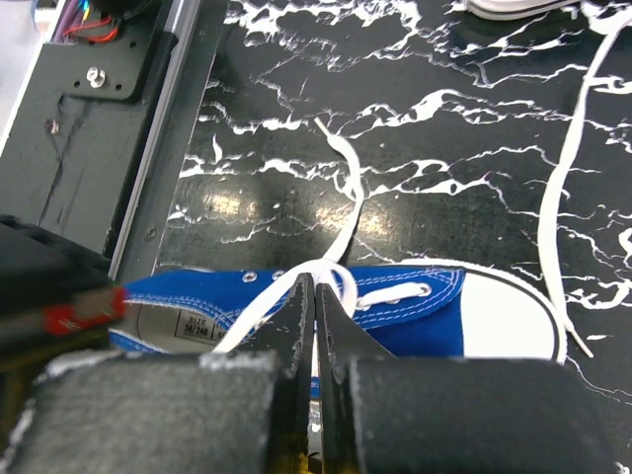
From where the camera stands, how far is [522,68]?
269 mm

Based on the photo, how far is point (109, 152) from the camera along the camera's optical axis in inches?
12.09

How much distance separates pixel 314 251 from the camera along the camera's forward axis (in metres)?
0.26

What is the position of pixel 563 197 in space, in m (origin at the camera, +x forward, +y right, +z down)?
(0.244, 0.155, -0.028)

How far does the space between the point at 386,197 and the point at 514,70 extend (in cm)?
12.9

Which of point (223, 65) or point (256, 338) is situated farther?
point (223, 65)

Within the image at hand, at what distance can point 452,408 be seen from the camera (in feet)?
0.10

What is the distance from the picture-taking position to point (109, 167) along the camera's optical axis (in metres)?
0.30

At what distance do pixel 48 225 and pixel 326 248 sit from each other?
0.721 ft

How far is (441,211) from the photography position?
0.26m

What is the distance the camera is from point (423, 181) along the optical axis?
0.26 meters

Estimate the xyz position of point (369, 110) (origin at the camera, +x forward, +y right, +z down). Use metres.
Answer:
(0.280, 0.036, -0.095)

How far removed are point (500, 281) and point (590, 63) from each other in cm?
17.8

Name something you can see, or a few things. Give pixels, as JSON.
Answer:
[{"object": "lace strand", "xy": [356, 198]}]

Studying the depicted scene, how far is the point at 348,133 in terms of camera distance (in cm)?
27.9

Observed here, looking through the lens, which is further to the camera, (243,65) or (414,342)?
(243,65)

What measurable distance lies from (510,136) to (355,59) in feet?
0.41
